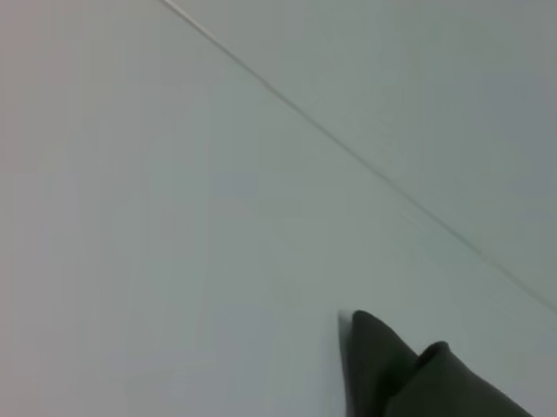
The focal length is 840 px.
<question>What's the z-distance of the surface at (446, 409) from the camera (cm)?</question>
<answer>28.3 centimetres</answer>
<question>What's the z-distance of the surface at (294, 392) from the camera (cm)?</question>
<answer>24.9 centimetres</answer>
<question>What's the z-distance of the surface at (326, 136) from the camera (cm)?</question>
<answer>35.7 centimetres</answer>
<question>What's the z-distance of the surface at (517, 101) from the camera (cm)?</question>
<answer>57.5 centimetres</answer>
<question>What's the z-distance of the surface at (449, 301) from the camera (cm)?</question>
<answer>34.8 centimetres</answer>
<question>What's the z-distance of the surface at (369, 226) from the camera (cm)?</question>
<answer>33.7 centimetres</answer>
